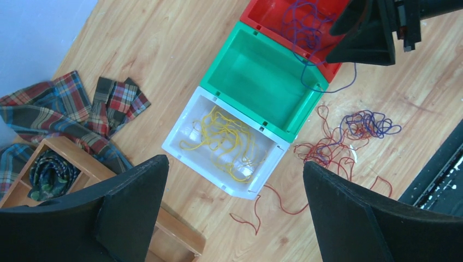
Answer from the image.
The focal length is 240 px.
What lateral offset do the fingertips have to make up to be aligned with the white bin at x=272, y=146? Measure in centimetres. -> right: 6.3
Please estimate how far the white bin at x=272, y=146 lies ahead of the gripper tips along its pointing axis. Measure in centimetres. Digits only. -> 17.0
